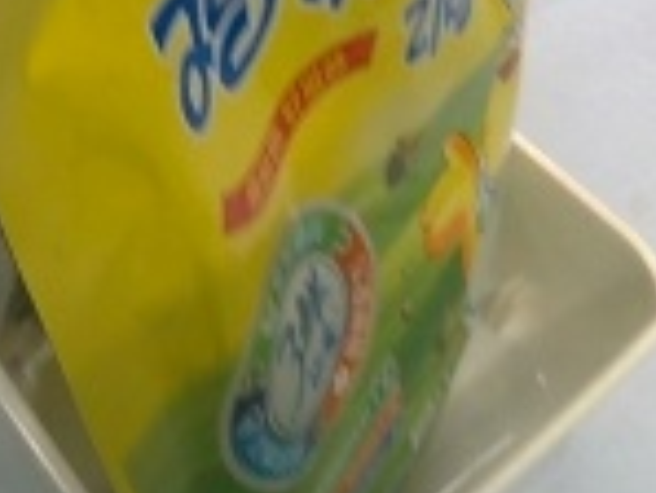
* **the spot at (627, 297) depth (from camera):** 219 mm
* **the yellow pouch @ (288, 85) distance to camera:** 104 mm
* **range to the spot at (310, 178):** 120 mm
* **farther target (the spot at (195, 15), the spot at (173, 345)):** the spot at (173, 345)
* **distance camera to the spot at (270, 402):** 129 mm
